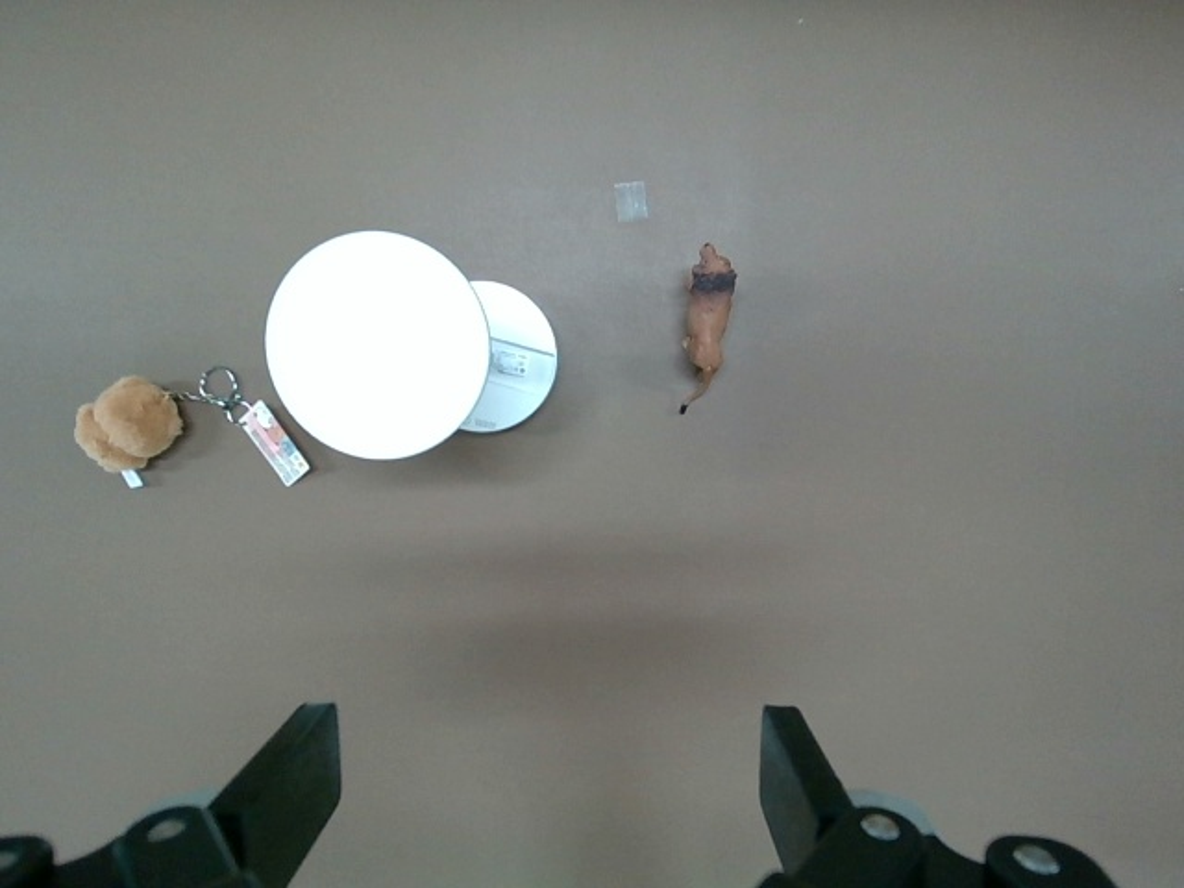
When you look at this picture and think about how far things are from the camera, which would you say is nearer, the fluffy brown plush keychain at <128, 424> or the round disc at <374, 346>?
the round disc
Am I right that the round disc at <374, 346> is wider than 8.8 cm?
yes
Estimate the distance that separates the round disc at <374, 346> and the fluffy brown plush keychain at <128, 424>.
approximately 315 mm
